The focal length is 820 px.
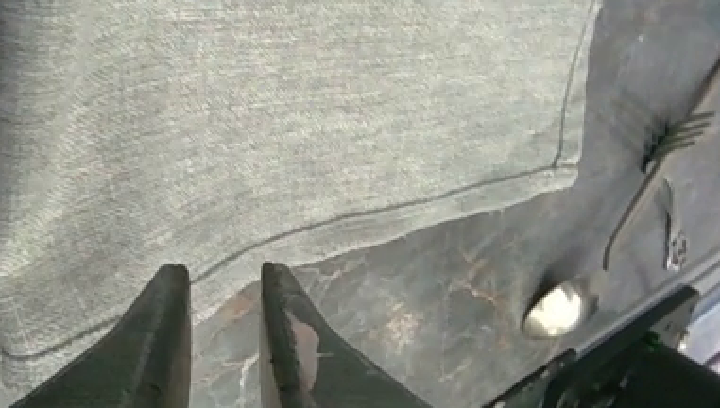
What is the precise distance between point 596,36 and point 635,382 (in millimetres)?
287

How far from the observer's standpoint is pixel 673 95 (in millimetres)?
451

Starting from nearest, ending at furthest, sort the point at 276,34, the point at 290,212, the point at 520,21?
1. the point at 276,34
2. the point at 290,212
3. the point at 520,21

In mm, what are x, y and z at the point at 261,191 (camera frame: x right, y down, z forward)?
(-28, -4, 229)

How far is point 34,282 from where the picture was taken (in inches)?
6.88

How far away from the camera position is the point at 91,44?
165mm

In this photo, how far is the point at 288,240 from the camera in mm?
248

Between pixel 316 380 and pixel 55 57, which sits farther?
pixel 55 57

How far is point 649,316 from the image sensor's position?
1.950 ft

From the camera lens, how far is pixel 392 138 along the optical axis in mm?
266

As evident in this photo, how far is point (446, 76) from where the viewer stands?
276 mm

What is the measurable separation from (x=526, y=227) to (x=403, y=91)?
14.7cm

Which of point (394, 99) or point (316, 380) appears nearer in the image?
point (316, 380)

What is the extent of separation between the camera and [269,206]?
0.770 ft

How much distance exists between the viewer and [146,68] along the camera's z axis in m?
0.180

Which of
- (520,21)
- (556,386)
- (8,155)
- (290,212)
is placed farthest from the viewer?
(556,386)

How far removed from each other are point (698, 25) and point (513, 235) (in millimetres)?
154

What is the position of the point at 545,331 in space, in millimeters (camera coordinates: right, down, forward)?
(92, 65, 438)

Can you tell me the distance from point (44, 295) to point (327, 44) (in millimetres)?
101

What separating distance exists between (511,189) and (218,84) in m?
0.167

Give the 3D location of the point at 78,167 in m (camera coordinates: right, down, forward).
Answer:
(-0.063, -0.008, 0.175)

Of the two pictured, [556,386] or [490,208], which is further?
[556,386]

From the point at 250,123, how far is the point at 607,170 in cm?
26.0
